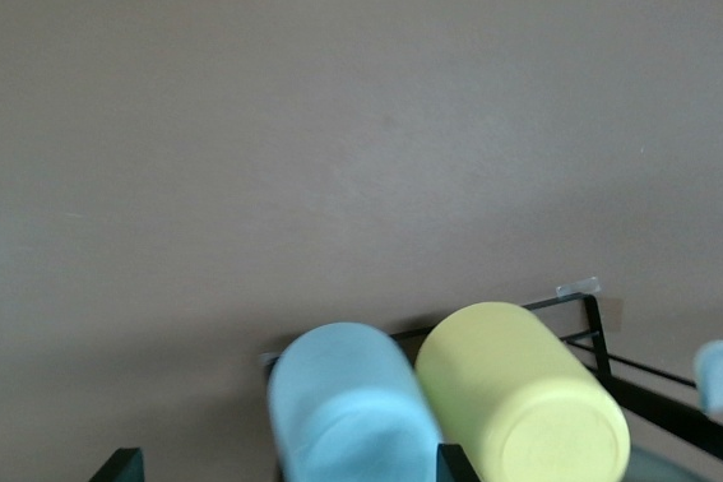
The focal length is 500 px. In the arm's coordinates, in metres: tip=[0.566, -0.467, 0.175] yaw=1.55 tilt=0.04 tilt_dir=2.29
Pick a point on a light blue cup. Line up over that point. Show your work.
Light blue cup: at (358, 438)
Spot straight below the gripper: (295, 421)
Offset right in the picture: about 0.024 m
Offset up in the picture: about -0.004 m
Picture right, in the arm's axes = (cos(yaw), sin(yaw)) = (cos(1.55), sin(1.55)) = (0.021, 1.000)
Picture up, in the arm's axes = (-sin(yaw), cos(yaw)) = (-1.000, 0.021)
Move = offset right * picture right + offset up * picture up = 0.024 * (0.021, 1.000) + (-0.004) * (-1.000, 0.021) = (0.005, 0.024) m
Target = tip + move = (0.566, -0.467) + (0.005, 0.024) = (0.571, -0.443) m
Distance to move = sqrt(0.005^2 + 0.024^2) = 0.025 m
Lined up before moving (within 0.02 m)? 0.025 >= 0.02, so no
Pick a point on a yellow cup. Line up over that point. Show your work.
Yellow cup: at (542, 434)
Spot straight below the gripper: (295, 421)
Offset right in the picture: about 0.089 m
Offset up in the picture: about 0.000 m
Picture right, in the arm's axes = (cos(yaw), sin(yaw)) = (cos(1.55), sin(1.55)) = (0.021, 1.000)
Picture up, in the arm's axes = (-sin(yaw), cos(yaw)) = (-1.000, 0.021)
Move = offset right * picture right + offset up * picture up = 0.089 * (0.021, 1.000) + 0.000 * (-1.000, 0.021) = (0.002, 0.089) m
Target = tip + move = (0.566, -0.467) + (0.002, 0.089) = (0.568, -0.378) m
Distance to move = sqrt(0.002^2 + 0.089^2) = 0.089 m
Lined up before moving (within 0.02 m)? 0.089 >= 0.02, so no
